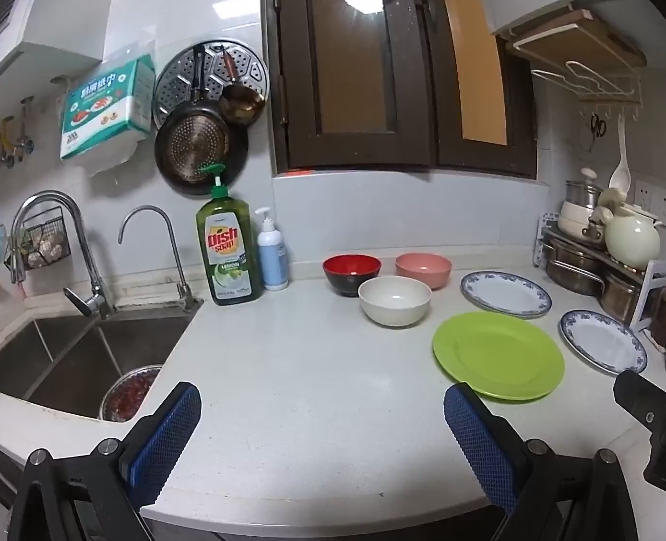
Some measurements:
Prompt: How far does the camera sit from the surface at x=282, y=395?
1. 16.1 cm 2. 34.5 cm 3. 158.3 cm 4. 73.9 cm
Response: 2.

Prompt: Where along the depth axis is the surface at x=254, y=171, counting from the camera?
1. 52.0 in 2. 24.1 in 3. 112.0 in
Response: 2.

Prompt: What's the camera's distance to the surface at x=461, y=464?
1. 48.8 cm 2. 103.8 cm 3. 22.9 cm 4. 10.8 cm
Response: 3.

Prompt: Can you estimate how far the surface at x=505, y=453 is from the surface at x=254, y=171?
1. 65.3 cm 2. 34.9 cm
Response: 1.

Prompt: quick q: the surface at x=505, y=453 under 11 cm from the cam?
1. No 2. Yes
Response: 2.

